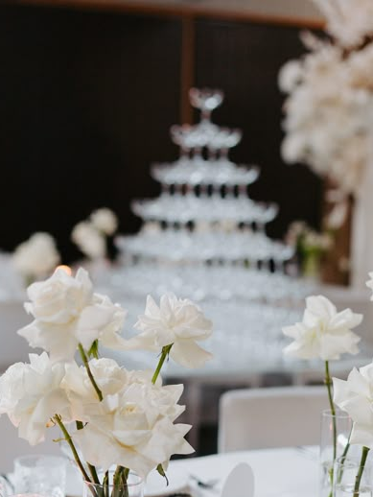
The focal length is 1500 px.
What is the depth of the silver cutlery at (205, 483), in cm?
199.9
